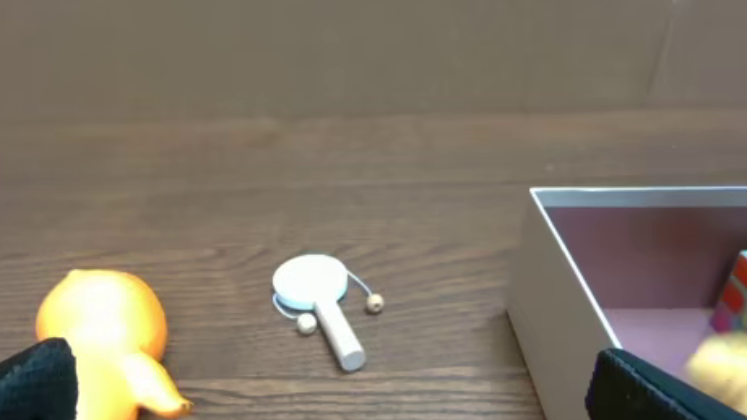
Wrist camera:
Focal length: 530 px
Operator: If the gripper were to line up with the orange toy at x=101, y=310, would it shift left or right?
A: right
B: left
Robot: B
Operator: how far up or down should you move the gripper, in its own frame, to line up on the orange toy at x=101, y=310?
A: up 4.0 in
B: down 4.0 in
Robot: B
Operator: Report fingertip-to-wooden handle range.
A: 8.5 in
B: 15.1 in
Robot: A
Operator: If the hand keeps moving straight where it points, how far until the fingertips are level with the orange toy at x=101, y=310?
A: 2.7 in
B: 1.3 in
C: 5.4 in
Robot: C
